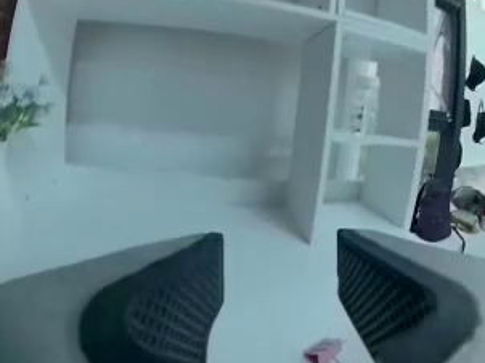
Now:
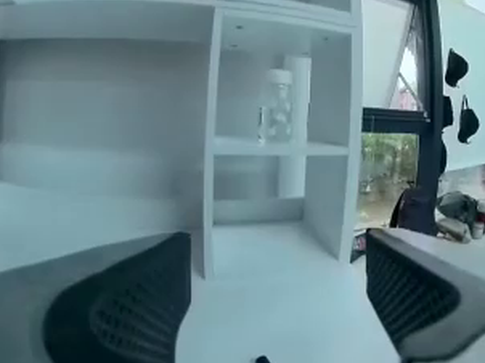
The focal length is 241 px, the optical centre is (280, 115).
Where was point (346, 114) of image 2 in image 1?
[418, 116]
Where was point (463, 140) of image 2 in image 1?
[477, 140]
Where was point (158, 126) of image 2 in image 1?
[240, 113]
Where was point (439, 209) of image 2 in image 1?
[452, 201]
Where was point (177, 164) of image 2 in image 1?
[254, 148]
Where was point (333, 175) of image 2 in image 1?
[402, 163]
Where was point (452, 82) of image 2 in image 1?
[471, 87]
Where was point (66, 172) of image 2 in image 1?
[145, 153]
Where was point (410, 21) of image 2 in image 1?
[440, 27]
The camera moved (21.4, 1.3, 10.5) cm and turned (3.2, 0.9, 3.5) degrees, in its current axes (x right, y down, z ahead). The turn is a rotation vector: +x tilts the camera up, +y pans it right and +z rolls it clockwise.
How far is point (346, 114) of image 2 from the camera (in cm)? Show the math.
Match in image 1: (418, 116)
Lens distortion: too large to triangulate
Depth by eye: about 47.9 cm
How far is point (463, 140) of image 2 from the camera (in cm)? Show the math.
Match in image 1: (477, 140)
Lens distortion: too large to triangulate
Depth by eye: about 146.1 cm
